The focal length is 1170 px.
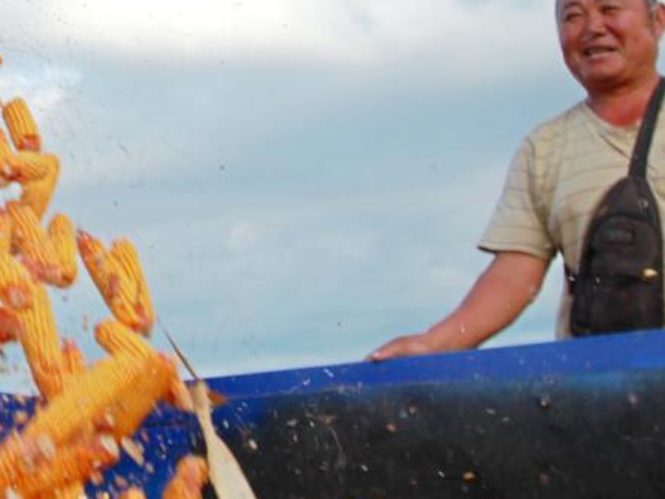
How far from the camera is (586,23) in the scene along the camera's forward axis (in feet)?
12.0

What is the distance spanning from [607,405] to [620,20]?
1.53 meters

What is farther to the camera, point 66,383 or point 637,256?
point 637,256

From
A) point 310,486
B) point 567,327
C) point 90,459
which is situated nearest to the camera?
point 90,459

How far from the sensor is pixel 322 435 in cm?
284

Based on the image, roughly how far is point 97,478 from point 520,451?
956 millimetres

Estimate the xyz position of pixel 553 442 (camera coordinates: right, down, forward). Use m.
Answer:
(0.48, 0.42, 2.57)

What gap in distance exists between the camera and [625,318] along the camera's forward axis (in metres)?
3.23

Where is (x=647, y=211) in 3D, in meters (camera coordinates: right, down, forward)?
(0.86, -0.10, 3.30)

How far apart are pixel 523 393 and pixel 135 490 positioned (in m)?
0.93

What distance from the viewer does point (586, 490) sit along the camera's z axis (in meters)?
2.53

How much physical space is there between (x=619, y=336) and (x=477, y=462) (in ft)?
1.36

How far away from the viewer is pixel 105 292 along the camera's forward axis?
109 inches

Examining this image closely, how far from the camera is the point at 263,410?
291 cm

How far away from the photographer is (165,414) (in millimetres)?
3045

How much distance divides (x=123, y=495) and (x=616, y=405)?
125 centimetres

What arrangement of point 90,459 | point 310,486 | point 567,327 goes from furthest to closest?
point 567,327
point 310,486
point 90,459

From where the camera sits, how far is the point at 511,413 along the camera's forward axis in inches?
103

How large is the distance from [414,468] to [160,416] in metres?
0.73

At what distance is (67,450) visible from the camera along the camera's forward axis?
2350 mm

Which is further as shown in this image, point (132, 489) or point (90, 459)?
point (132, 489)

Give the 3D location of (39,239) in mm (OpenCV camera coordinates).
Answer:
(-703, -23, 2755)

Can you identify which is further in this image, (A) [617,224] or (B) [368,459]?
(A) [617,224]
